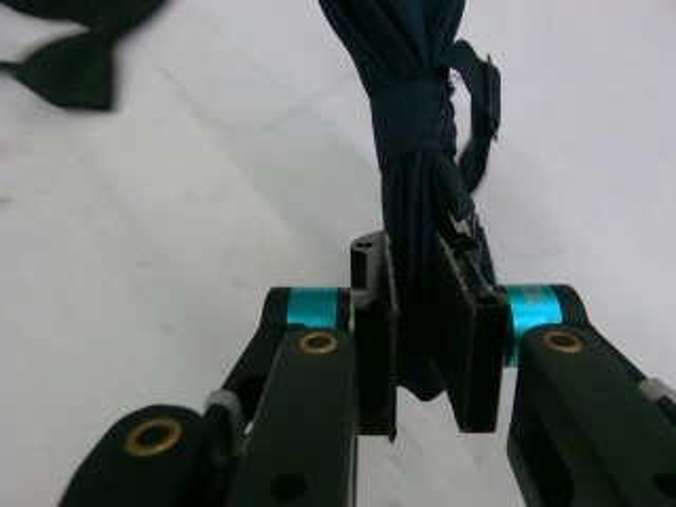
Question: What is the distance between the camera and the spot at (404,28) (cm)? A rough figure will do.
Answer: 8cm

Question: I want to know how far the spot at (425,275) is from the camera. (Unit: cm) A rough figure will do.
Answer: 9cm

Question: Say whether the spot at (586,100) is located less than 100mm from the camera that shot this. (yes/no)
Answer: No

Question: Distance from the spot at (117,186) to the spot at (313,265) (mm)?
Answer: 103mm

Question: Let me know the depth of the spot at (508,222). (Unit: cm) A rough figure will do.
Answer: 18cm

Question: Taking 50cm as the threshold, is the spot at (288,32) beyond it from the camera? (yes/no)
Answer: No

